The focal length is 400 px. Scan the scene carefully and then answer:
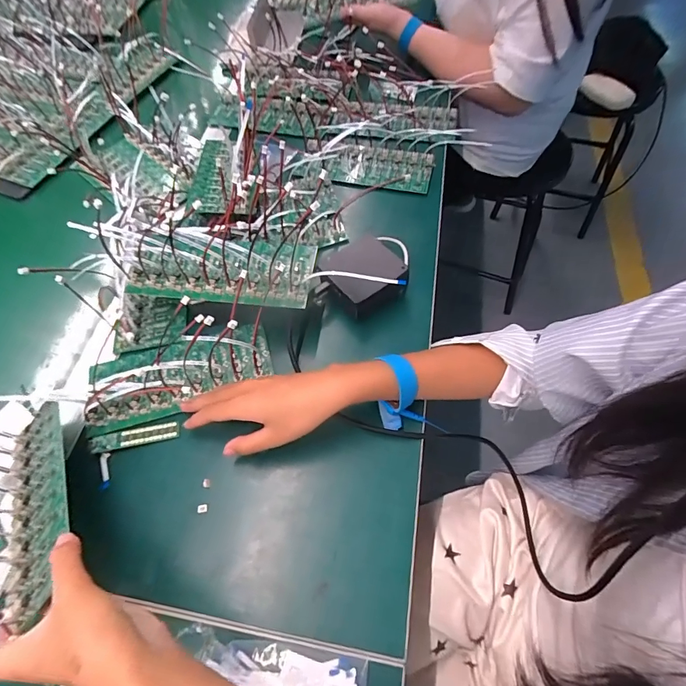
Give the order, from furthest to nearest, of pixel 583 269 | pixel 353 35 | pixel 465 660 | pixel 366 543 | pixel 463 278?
pixel 583 269 > pixel 463 278 > pixel 353 35 > pixel 465 660 > pixel 366 543

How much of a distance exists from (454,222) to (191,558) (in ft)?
4.339

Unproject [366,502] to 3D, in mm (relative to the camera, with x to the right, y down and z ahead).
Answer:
(21, 149, 371)

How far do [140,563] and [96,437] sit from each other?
130 millimetres

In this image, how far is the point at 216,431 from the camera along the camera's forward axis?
1.325 ft

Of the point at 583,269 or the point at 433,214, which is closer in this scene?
the point at 433,214

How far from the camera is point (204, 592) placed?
0.337m

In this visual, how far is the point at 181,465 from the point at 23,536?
12.6cm

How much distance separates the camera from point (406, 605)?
33.0 cm

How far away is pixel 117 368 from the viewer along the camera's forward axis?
0.439 meters

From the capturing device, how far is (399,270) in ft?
1.442

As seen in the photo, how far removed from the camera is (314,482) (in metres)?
0.377

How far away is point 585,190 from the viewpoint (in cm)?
155.6

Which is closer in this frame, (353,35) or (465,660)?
(465,660)

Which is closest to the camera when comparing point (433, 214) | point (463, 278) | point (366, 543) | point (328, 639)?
point (328, 639)

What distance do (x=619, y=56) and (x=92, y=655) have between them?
54.19 inches

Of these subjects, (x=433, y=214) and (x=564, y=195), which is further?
(x=564, y=195)

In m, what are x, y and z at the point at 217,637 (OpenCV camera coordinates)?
(-0.099, 0.232, 0.313)

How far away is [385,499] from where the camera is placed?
14.65 inches

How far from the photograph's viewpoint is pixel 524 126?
76.6 centimetres

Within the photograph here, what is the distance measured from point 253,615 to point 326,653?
0.066 metres

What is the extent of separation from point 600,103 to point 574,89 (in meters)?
0.324

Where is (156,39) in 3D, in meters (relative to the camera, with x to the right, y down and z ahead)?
(-0.329, -0.535, 0.700)
